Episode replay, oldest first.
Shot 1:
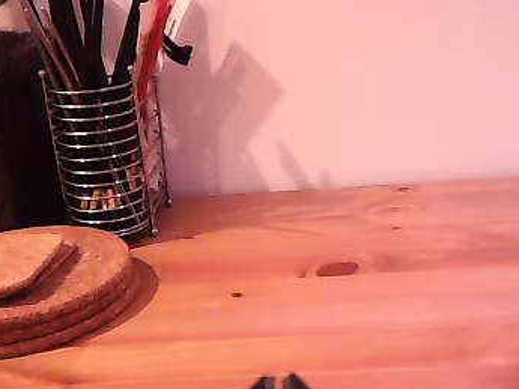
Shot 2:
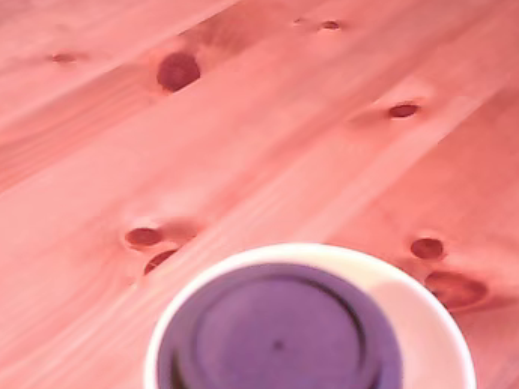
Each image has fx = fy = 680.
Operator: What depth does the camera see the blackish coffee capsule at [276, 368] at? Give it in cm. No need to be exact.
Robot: 9cm
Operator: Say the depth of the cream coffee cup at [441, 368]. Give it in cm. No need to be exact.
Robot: 18cm
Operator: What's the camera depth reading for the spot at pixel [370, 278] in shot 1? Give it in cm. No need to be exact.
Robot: 54cm
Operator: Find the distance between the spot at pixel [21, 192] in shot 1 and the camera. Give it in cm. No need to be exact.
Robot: 61cm
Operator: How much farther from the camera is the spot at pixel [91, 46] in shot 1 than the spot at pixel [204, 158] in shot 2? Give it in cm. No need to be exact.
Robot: 22cm
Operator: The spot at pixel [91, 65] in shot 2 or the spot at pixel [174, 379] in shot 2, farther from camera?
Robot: The spot at pixel [91, 65] in shot 2
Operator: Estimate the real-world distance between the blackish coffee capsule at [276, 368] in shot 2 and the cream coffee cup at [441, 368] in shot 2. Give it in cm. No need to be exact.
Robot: 10cm
